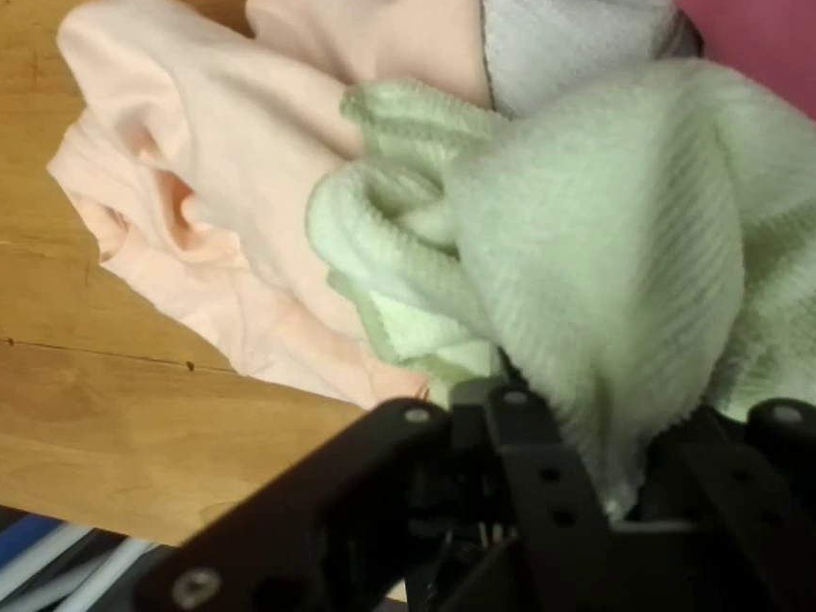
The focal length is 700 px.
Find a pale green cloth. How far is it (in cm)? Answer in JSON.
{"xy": [628, 236], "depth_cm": 12.2}
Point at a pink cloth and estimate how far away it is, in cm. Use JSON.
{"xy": [205, 141], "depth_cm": 20.4}
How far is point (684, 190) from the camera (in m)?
0.122
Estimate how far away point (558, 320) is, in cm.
12.4
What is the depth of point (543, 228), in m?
0.125
